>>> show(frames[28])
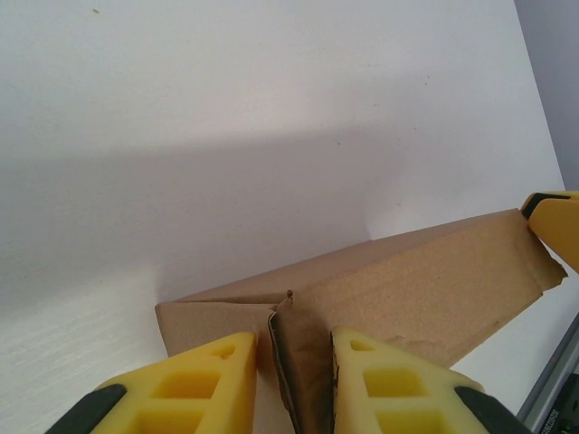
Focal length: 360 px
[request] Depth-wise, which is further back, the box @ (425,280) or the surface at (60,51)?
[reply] surface at (60,51)
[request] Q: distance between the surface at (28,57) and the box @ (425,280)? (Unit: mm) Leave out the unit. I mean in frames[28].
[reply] 179
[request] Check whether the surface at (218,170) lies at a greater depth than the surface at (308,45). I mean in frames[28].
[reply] No.
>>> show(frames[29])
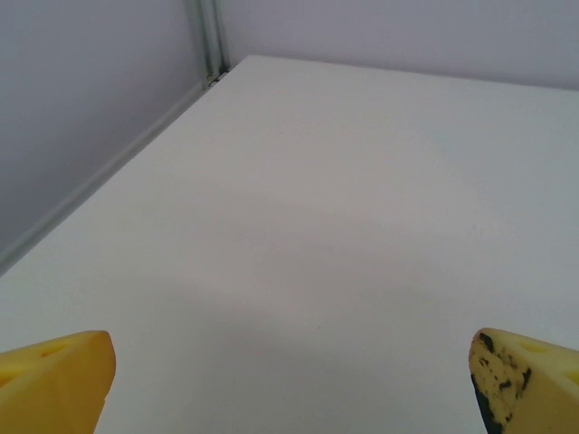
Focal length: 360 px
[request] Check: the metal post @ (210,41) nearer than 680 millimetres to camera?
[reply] Yes.
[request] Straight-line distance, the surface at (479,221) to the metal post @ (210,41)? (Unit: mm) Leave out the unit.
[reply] 407
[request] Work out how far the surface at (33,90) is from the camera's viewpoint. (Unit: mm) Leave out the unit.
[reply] 295
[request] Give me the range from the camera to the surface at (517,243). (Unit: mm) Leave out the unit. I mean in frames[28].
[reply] 172
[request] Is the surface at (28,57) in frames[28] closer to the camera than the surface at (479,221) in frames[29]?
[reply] Yes.
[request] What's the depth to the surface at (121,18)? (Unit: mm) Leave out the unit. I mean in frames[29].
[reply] 358
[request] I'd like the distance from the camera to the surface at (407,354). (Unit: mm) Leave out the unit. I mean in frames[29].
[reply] 182
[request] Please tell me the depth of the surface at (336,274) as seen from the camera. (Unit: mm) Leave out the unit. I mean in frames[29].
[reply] 219
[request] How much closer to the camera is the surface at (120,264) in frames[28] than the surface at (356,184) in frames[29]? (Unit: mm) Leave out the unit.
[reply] 122
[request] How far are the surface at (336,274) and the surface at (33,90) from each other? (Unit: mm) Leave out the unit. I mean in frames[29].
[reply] 291
